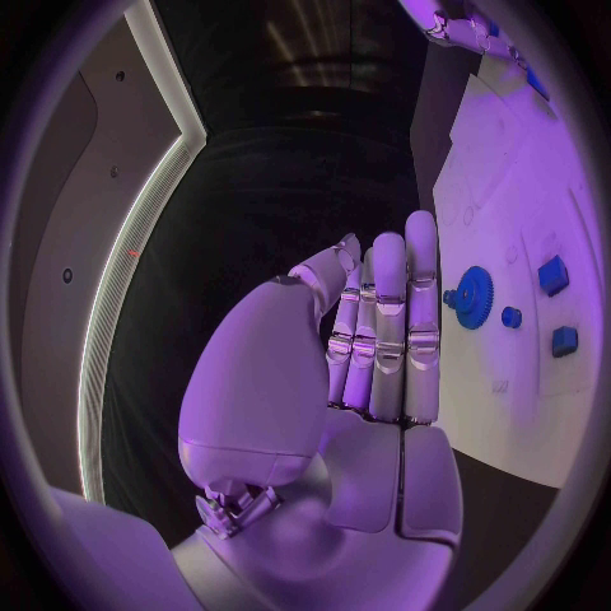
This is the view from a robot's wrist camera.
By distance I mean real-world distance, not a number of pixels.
[request] need distance point [451, 220] to point [169, 443]
Use a full sentence.
[reply] As the crow flies, point [451, 220] to point [169, 443] is 1.116 m.
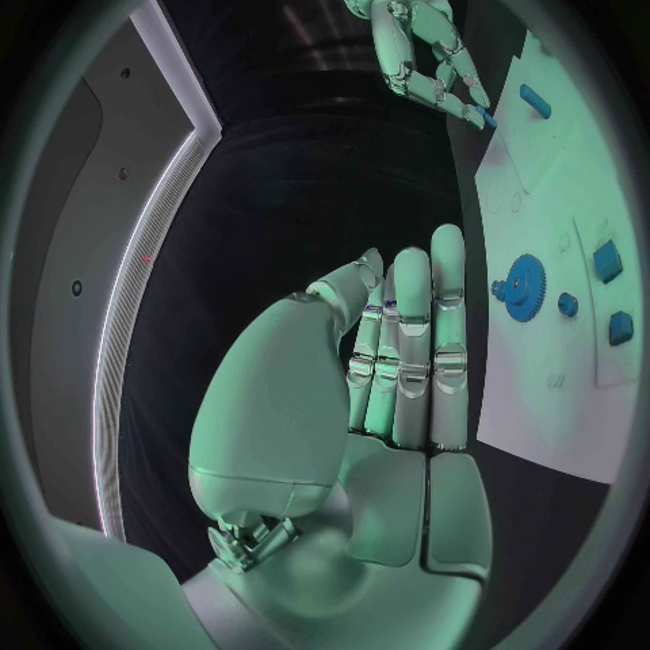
[request] need distance point [232, 255] to point [233, 253]
Use a full sentence.
[reply] As the crow flies, point [232, 255] to point [233, 253] is 0.008 m.
